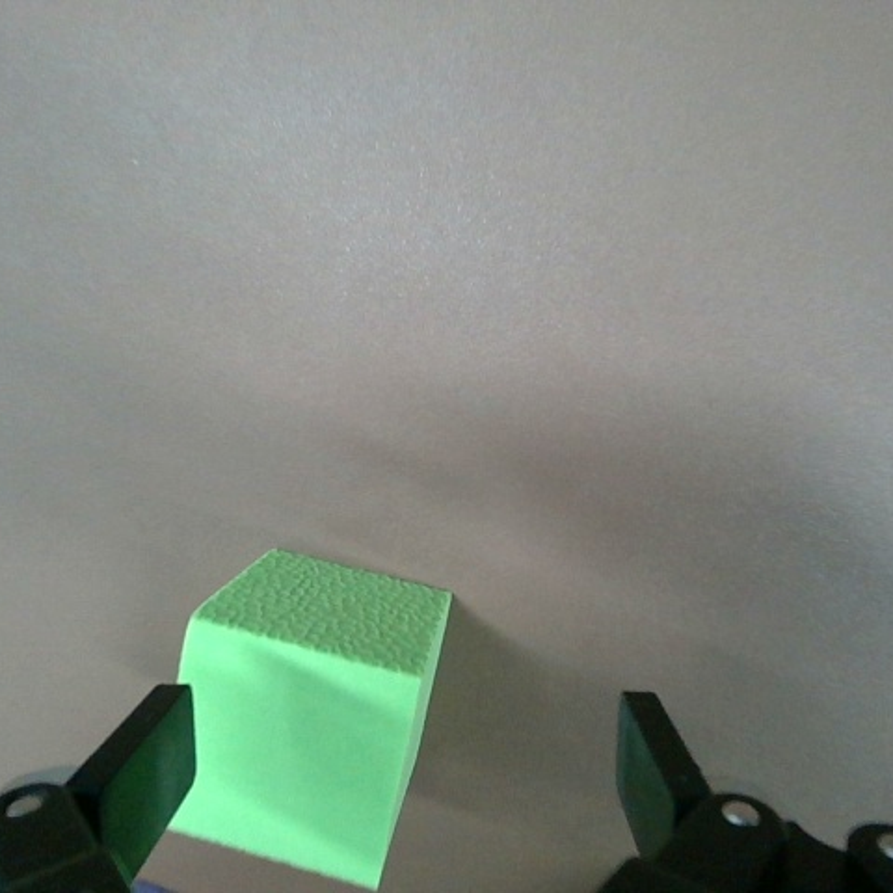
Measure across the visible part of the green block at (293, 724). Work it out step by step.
Physical size ≈ 7.9 cm
Endpoints: (261, 857), (333, 564)
Size in the image = √((333 − 261)² + (857 − 564)²) = 302 px
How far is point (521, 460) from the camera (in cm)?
21.5
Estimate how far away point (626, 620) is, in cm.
21.9
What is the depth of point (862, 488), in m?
0.205
